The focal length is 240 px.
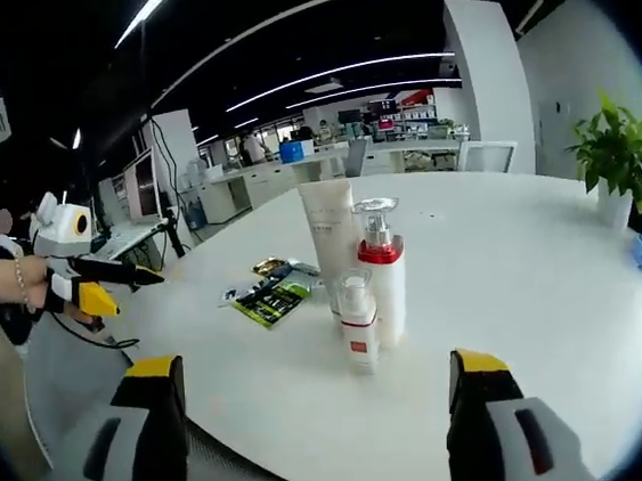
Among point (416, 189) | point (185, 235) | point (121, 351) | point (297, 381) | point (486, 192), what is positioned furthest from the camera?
point (185, 235)

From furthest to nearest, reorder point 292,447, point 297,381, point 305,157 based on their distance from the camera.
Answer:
point 305,157 > point 297,381 > point 292,447

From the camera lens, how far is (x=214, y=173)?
3.567m

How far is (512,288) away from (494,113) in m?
2.524

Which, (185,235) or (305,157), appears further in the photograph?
(305,157)

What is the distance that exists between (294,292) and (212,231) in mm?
3554

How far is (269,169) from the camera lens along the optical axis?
9.524ft

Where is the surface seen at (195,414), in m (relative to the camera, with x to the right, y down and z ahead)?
(-0.145, 0.200, 0.195)

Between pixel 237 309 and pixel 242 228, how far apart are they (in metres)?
0.470

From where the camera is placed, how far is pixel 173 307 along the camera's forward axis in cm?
42.2

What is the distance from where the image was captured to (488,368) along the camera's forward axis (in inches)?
2.69

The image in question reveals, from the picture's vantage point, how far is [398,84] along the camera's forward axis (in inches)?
183.43

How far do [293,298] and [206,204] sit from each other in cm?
392.2

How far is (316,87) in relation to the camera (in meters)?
4.715

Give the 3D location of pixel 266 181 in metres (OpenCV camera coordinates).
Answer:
(-0.706, -0.767, 3.000)

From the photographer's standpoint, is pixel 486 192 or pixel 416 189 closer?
pixel 486 192

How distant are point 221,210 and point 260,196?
0.984m

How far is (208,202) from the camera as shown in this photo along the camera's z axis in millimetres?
3709

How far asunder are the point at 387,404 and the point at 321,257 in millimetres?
168

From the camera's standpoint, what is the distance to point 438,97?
456.7 cm

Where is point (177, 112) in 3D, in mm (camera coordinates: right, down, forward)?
(-2909, -2673, 3756)

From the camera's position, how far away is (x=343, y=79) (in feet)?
15.354

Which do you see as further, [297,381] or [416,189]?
[416,189]
